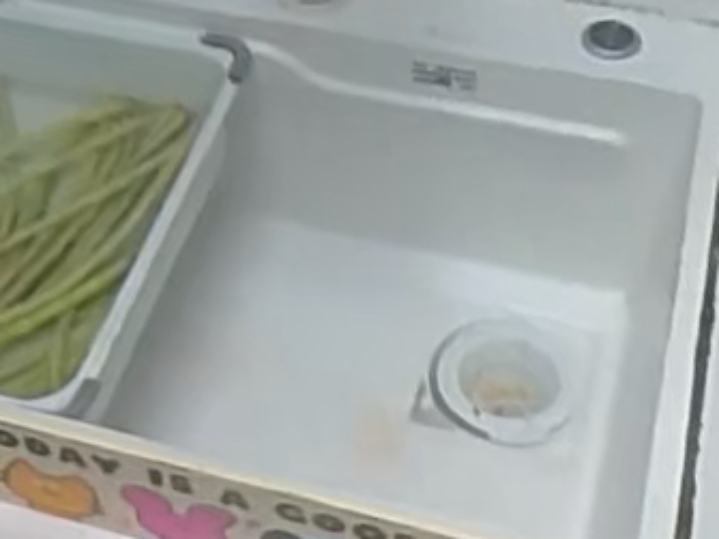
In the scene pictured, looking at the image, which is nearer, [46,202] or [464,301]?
[46,202]

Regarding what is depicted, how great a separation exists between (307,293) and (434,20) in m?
0.238

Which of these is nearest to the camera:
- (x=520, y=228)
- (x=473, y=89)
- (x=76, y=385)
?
(x=76, y=385)

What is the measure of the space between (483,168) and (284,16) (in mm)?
180

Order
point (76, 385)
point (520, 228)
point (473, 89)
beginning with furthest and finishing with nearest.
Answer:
1. point (520, 228)
2. point (473, 89)
3. point (76, 385)

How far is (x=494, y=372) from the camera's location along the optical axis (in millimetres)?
1006

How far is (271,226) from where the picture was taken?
1.042 meters

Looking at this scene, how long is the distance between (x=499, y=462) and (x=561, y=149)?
0.225 metres

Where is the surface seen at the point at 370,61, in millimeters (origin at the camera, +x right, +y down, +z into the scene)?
(7, -142, 917)

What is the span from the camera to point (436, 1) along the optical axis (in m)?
0.951

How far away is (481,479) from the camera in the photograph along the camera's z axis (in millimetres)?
969

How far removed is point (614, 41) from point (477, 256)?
20.3 centimetres

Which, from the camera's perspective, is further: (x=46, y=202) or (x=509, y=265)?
(x=509, y=265)

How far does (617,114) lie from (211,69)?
0.279 m

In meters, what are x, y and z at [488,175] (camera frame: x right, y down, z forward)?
(0.092, -0.068, 0.969)

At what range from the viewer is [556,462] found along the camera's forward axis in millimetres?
943

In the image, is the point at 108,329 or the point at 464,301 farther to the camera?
the point at 464,301

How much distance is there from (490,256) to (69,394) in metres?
0.384

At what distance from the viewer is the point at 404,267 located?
3.412 feet

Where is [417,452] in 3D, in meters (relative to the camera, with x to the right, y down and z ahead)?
(0.042, 0.133, 0.983)

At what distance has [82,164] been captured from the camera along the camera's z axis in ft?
3.040

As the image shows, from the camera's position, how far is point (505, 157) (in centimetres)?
95.3

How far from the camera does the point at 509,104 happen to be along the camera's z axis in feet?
2.999
